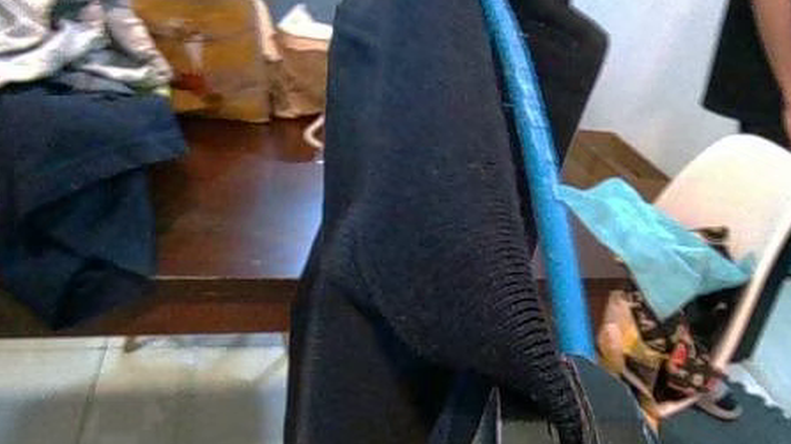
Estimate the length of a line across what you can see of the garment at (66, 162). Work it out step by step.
Actual span ~ 19.9 cm
Edges: (33, 85), (125, 300)
Apparent span = sqrt((125 - 33)**2 + (300 - 85)**2) = 234 px
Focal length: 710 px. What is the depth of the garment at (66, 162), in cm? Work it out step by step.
Distance from the camera = focal length * actual span / apparent span = 710 * 19.9 / 234 = 60.4 cm
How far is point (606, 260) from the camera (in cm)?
85.8
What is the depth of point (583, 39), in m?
0.19
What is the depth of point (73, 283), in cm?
58.6
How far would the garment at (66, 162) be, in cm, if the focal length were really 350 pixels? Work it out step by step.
Distance from the camera = focal length * actual span / apparent span = 350 * 19.9 / 234 = 29.8 cm
